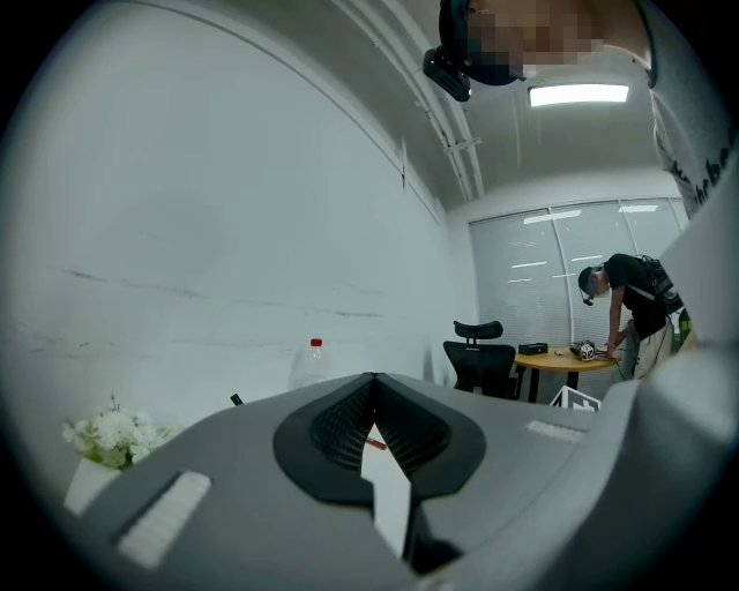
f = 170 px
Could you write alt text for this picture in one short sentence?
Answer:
Fisheye view past a gray and black gripper into a white-walled room where two people in caps are leaning over.
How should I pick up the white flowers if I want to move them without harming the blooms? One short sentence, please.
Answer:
Hold them by the white container at the base and lift gently, keeping the petals from being squashed.
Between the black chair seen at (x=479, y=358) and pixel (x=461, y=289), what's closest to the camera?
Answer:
the black chair seen at (x=479, y=358)
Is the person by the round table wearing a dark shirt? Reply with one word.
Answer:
Yes
